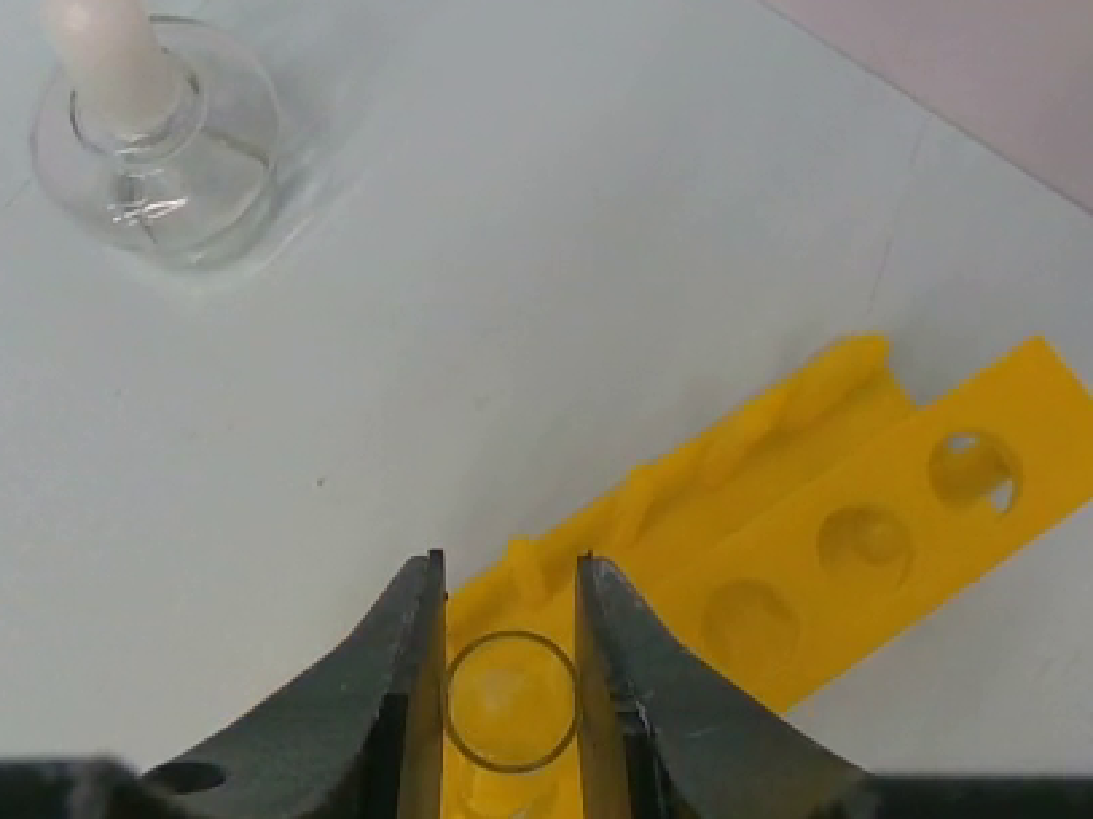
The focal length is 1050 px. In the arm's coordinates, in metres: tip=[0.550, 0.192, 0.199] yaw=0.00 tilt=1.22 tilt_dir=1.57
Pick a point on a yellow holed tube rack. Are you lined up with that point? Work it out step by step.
Yellow holed tube rack: pixel (833, 508)
Spot straight below the gripper: (528, 706)
Gap right in the picture: about 0.073 m
Gap up in the picture: about 0.035 m
Picture right, in the arm's axes = (cos(yaw), sin(yaw)) = (cos(0.00), sin(0.00)) = (1.000, 0.000)
Picture up, in the arm's axes = (-sin(yaw), cos(yaw)) = (0.000, 1.000)
Move = gap right * picture right + gap up * picture up = 0.073 * (1.000, 0.000) + 0.035 * (0.000, 1.000) = (0.073, 0.035) m
Target = tip + move = (0.550, 0.192) + (0.073, 0.035) = (0.623, 0.227) m
Distance to move = sqrt(0.073^2 + 0.035^2) = 0.081 m
Lined up (within 0.02 m)? 0.081 >= 0.02, so no
